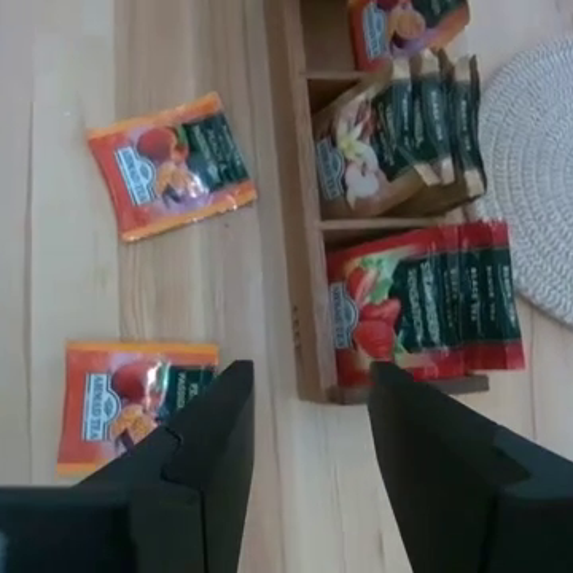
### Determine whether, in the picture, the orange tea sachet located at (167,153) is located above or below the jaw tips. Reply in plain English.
The orange tea sachet located at (167,153) appears above the jaw tips in the picture.

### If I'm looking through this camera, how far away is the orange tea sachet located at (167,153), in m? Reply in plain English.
The orange tea sachet located at (167,153) appears at a camera distance of 0.279 m.

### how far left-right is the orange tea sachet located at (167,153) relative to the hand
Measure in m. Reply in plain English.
Relative to the jaws, the side-to-side position of the orange tea sachet located at (167,153) is 0.062 m left.

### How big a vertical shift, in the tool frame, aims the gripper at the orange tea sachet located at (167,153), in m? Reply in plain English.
Aligning the fingers with the orange tea sachet located at (167,153), as seen in the wrist camera, takes a vertical move of 0.027 m up.

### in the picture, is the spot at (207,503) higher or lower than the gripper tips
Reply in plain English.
In the picture, the spot at (207,503) appears lower than the gripper tips.

